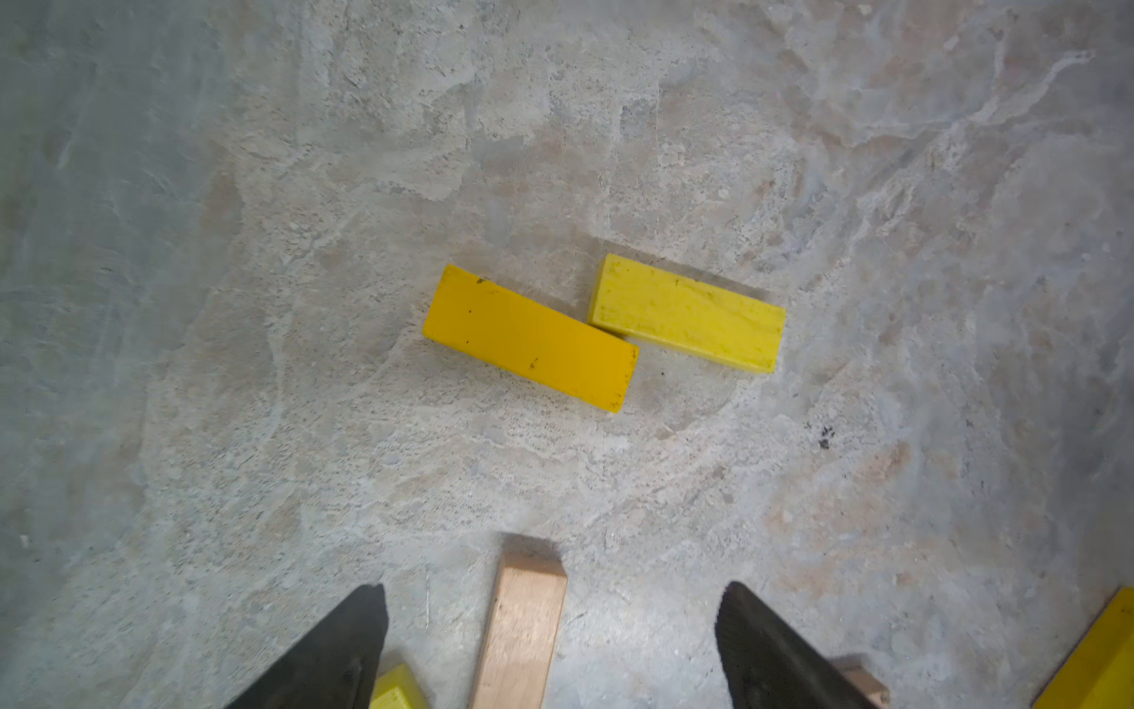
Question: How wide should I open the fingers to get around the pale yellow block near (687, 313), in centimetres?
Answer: 3.0 cm

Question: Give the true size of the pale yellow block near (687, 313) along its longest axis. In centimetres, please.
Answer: close to 8.7 cm

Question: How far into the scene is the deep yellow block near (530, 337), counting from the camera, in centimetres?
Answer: It's roughly 16.3 cm from the lens.

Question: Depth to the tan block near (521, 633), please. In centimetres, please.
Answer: It's about 16.4 cm away.

